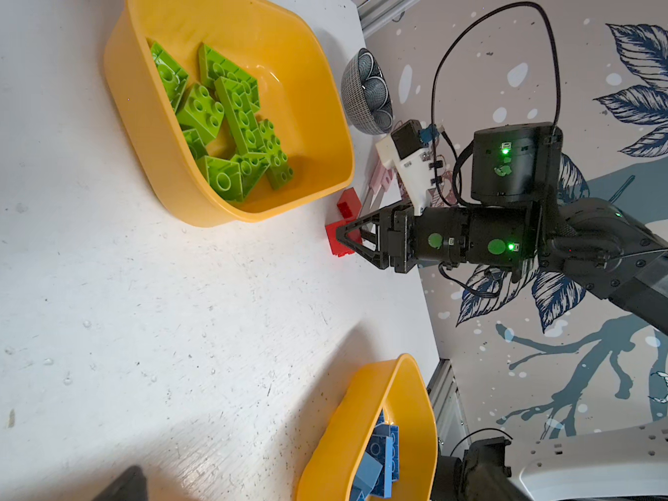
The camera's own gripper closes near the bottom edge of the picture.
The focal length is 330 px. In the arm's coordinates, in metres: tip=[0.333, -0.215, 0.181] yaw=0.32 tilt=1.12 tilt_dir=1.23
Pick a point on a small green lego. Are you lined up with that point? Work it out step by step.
Small green lego: at (199, 114)
Spot straight below the gripper: (76, 446)
Error right in the image ≈ 0.031 m
Error up in the image ≈ 0.228 m
Image right, in the arm's axes = (cos(yaw), sin(yaw)) = (cos(0.32), sin(0.32)) = (0.949, 0.315)
Image up, in the arm's axes = (-sin(yaw), cos(yaw)) = (-0.315, 0.949)
Move = error right × image right + error up × image up = 0.031 × (0.949, 0.315) + 0.228 × (-0.315, 0.949) = (-0.042, 0.226) m
New position = tip + move = (0.333, -0.215) + (-0.042, 0.226) = (0.291, 0.011) m
Distance to move = √((-0.042)² + 0.226²) = 0.230 m
Lined up (within 0.02 m)? 0.230 ≥ 0.02, so no
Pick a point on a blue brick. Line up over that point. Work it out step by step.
Blue brick: at (371, 473)
Spot straight below the gripper: (76, 446)
Error right in the image ≈ 0.287 m
Error up in the image ≈ -0.044 m
Image right, in the arm's axes = (cos(yaw), sin(yaw)) = (cos(0.32), sin(0.32)) = (0.949, 0.315)
Image up, in the arm's axes = (-sin(yaw), cos(yaw)) = (-0.315, 0.949)
Move = error right × image right + error up × image up = 0.287 × (0.949, 0.315) + (-0.044) × (-0.315, 0.949) = (0.286, 0.049) m
New position = tip + move = (0.333, -0.215) + (0.286, 0.049) = (0.619, -0.166) m
Distance to move = √(0.286² + 0.049²) = 0.290 m
Lined up to begin with (within 0.02 m)? 0.290 ≥ 0.02, so no
